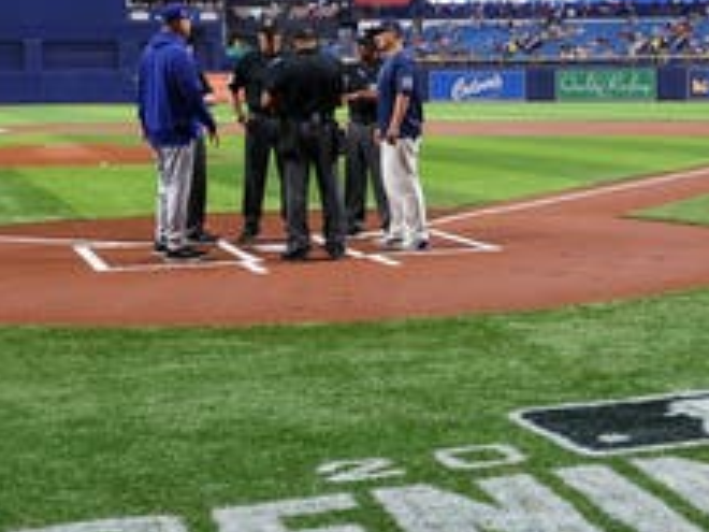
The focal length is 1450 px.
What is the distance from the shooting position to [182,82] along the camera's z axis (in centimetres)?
1328

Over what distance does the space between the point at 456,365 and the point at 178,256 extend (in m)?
5.72

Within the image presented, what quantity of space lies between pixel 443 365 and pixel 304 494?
2.55m

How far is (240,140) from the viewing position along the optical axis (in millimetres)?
29303

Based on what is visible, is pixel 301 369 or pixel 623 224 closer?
pixel 301 369

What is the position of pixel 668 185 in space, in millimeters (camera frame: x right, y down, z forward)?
(4433, -1143, 20161)

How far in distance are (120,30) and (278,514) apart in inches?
2646

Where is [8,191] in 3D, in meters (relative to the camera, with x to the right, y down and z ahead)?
(-4.50, -0.99, 20.30)

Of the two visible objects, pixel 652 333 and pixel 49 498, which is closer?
pixel 49 498

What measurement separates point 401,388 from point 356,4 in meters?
68.7

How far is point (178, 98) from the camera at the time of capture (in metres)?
13.3

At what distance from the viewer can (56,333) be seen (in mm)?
9421

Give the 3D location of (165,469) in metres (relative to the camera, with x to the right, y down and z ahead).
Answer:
(-0.72, 0.79, 5.91)

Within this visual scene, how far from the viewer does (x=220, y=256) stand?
13312 millimetres

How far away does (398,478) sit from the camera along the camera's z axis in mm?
5597

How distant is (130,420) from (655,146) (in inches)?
913

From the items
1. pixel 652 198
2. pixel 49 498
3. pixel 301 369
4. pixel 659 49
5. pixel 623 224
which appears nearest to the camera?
pixel 49 498

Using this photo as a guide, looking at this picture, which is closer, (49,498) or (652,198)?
(49,498)

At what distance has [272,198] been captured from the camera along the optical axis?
1981cm

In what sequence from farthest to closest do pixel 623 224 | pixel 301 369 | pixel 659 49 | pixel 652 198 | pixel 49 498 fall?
pixel 659 49 > pixel 652 198 > pixel 623 224 > pixel 301 369 > pixel 49 498

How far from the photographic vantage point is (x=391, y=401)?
23.0 ft

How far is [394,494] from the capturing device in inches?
211

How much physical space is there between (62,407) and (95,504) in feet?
5.89
